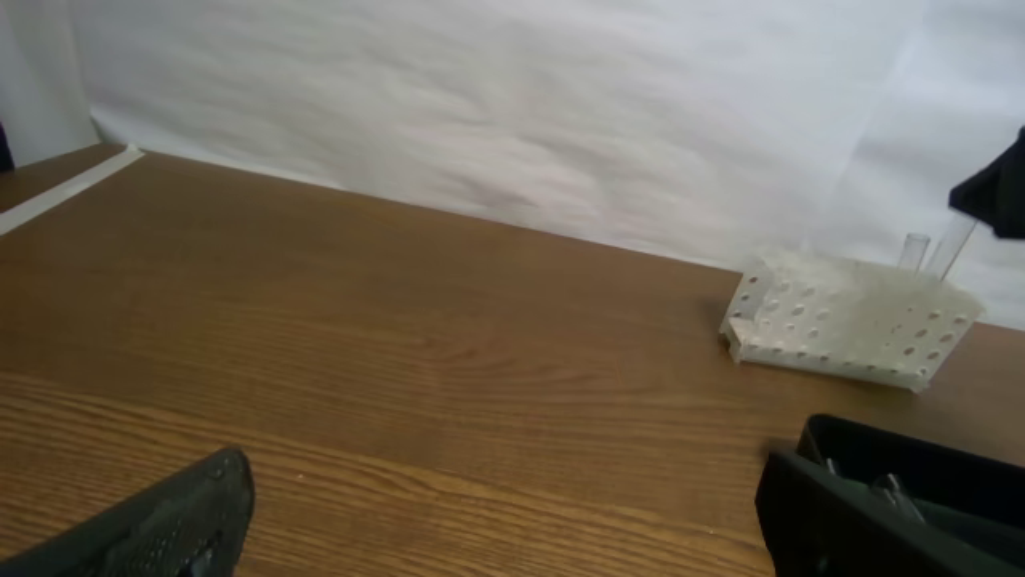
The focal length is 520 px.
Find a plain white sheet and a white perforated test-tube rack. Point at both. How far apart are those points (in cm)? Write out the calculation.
Plain white sheet: at (695, 130), depth ~ 56.1 cm
White perforated test-tube rack: at (844, 318), depth ~ 43.9 cm
Gap in the image plane ~ 21.3 cm
Depth gap = 56.1 - 43.9 = 12.2 cm
Total distance = sqrt(gap in the image plane**2 + depth gap**2) = sqrt(21.3**2 + 12.2**2) = 24.5 cm
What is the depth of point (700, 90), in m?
0.541
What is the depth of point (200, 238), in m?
0.493
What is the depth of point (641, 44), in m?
0.526
